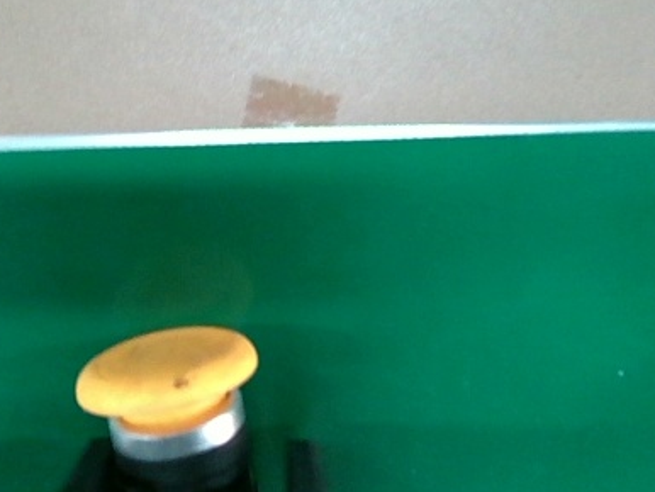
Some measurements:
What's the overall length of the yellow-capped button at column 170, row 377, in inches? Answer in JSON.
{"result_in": 1.5}
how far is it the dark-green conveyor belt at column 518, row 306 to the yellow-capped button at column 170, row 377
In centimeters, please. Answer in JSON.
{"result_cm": 8.3}
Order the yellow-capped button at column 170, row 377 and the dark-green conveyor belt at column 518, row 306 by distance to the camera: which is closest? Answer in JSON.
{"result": "yellow-capped button"}
